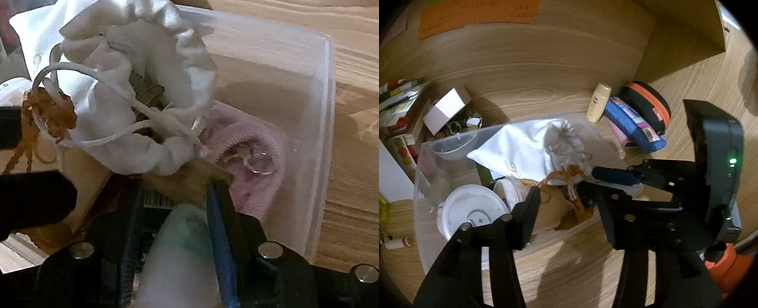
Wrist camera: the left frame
Question: Which is closer to the camera if you compare the pale wrapped packet @ (177,275) and point (327,133)?
Answer: the pale wrapped packet @ (177,275)

Question: What is the depth value of the pink pouch @ (254,150)?
Answer: 17.0cm

Question: What depth would a depth sensor at the camera report for the white drawstring pouch @ (135,57)?
Answer: 11.5cm

Question: depth of point (237,290)
Answer: 7.2cm

Question: Between point (91,212) and point (185,53), what's closest to the camera?
Answer: point (185,53)

